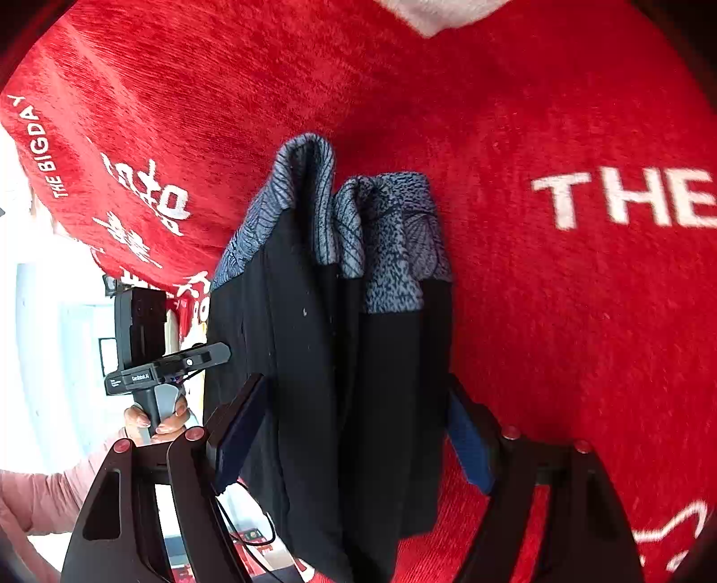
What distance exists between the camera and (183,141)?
0.399 ft

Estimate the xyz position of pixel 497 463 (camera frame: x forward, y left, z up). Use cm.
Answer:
(6.2, -4.1, -4.5)

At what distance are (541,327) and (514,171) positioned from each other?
0.226 ft

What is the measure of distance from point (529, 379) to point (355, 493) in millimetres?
81

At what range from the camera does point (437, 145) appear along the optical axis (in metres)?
0.126

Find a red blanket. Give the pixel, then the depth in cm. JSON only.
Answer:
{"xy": [560, 314], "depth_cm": 8.3}

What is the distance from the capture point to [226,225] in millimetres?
266

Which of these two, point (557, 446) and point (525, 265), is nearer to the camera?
point (557, 446)

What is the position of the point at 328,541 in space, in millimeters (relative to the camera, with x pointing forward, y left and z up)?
(83, 11, -98)

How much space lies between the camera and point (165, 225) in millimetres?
289

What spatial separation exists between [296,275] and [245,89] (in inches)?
3.70

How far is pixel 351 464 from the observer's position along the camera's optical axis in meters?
0.092

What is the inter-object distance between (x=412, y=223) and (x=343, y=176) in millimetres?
84

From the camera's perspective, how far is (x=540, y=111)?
3.12 inches

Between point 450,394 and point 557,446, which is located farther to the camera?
point 450,394

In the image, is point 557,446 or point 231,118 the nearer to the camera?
point 557,446

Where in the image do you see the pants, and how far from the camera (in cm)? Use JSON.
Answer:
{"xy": [336, 381], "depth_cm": 9.3}

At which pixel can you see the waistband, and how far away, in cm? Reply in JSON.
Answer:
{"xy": [350, 215], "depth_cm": 8.9}

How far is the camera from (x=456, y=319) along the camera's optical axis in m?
0.120

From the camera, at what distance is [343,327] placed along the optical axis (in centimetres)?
9.2
